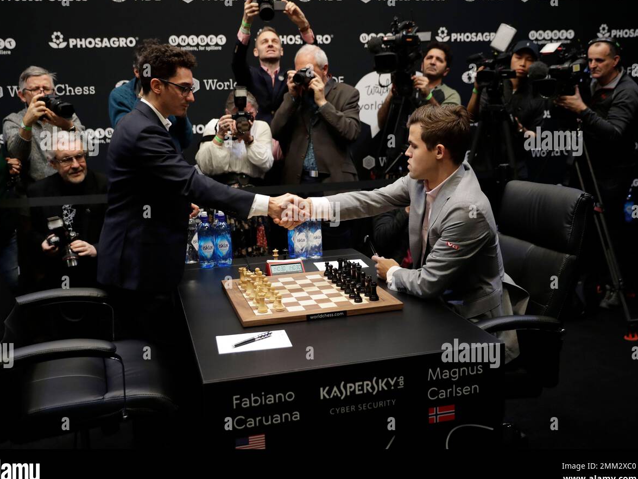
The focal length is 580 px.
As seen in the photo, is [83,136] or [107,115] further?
[107,115]

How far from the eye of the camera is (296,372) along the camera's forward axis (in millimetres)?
1599

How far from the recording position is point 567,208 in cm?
229

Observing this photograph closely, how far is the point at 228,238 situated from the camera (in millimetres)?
2880

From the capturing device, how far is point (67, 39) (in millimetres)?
4440

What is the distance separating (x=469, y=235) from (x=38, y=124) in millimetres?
2816

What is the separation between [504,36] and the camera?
423cm

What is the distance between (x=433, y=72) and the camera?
14.6 ft

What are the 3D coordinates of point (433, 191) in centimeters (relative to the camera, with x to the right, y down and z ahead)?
(47, -20, 239)

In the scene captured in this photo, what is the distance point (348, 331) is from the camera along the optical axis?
1.89 meters

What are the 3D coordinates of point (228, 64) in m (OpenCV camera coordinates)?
(-0.74, -1.42, 4.70)

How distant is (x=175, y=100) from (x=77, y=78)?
244 centimetres

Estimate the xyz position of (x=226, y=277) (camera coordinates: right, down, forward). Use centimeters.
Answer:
(-41, 17, 257)

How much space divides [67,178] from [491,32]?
379 cm

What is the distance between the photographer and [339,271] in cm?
241

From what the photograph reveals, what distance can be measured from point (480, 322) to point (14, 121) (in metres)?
3.21

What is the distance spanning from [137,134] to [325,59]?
1867 mm

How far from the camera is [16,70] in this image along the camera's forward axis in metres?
4.40

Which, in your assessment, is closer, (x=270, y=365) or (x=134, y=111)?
(x=270, y=365)

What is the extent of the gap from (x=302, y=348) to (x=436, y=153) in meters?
1.03

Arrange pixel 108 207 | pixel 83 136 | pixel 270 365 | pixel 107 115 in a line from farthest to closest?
pixel 107 115 > pixel 83 136 > pixel 108 207 > pixel 270 365

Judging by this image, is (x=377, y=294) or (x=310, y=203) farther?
(x=310, y=203)

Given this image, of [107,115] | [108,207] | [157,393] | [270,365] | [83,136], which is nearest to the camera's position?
[270,365]
